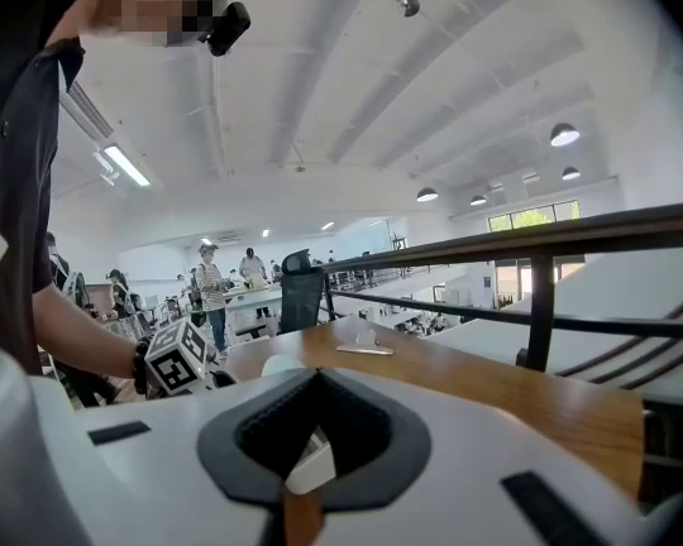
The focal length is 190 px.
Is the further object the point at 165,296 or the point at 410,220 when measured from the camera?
the point at 410,220

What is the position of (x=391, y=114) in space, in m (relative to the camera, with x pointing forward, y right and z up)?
(2.987, 1.030, 3.012)

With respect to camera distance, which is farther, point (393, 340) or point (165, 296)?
point (165, 296)

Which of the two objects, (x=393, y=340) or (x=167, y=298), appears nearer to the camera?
(x=393, y=340)

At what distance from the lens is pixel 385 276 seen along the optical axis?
6254 millimetres

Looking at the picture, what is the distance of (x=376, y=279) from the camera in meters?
6.063

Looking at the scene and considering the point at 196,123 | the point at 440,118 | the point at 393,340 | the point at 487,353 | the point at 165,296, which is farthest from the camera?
the point at 165,296

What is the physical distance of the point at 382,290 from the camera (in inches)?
211.25

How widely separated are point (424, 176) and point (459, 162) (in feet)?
4.094

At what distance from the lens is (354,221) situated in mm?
5707

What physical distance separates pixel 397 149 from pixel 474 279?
5166 mm

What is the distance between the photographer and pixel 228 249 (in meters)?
4.334

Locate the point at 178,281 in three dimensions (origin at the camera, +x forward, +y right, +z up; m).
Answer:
(3.846, -4.144, -0.222)

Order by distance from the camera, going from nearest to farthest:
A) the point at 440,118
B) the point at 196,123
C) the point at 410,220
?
the point at 196,123 → the point at 440,118 → the point at 410,220

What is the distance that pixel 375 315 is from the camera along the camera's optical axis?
512.6 centimetres

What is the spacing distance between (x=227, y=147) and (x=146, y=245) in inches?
107.21

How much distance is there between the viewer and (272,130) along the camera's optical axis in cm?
283.2

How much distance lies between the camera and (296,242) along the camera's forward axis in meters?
5.158

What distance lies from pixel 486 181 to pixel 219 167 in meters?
7.603

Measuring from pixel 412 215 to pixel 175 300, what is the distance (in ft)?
23.448

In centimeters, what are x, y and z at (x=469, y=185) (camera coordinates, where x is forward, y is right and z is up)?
(570.7, 451.2, 299.9)

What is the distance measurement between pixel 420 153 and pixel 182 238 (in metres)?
6.036

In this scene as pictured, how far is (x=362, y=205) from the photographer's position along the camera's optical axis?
493.6 centimetres
